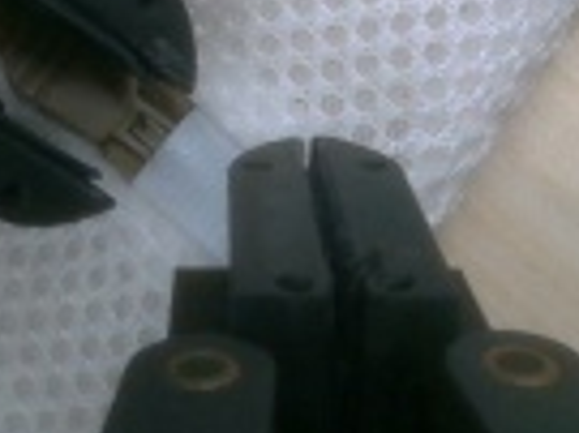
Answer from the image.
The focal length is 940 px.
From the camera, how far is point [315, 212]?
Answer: 3.1 inches.
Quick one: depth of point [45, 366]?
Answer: 4.4 inches.
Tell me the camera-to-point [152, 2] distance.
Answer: 3.8 inches.
